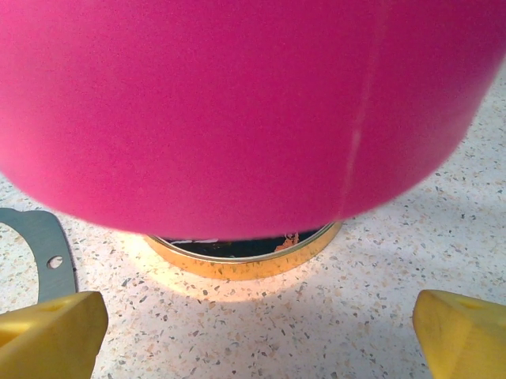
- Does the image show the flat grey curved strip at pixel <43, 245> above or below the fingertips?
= above
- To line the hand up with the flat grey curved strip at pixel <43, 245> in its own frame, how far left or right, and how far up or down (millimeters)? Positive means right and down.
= -138, 46
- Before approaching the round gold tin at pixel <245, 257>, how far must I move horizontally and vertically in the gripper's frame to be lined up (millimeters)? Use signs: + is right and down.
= -6, 32
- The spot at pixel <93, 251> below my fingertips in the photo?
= no
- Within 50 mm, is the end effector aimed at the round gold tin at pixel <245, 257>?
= yes
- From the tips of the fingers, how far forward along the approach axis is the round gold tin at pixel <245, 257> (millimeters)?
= 65
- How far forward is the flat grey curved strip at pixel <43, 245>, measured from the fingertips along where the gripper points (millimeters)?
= 94
